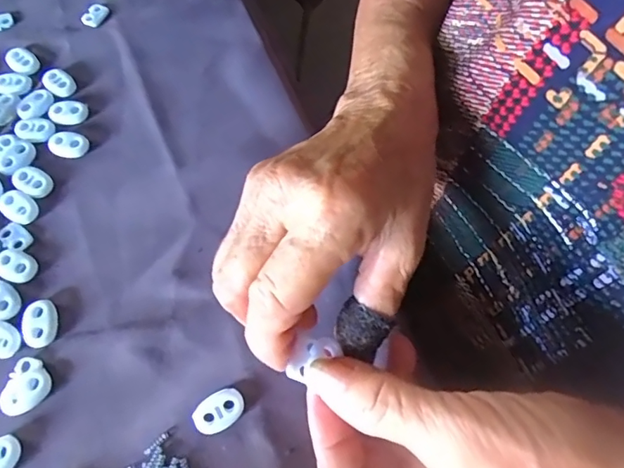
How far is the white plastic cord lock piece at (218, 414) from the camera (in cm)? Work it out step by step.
Edges: (195, 427), (242, 396)
Actual size ~ 2.6 cm
Apparent size = sqrt((242 - 195)**2 + (427 - 396)**2) = 56 px
Focal length ~ 490 px
Distance = focal length * actual size / apparent size = 490 * 2.6 / 56 = 22.8 cm
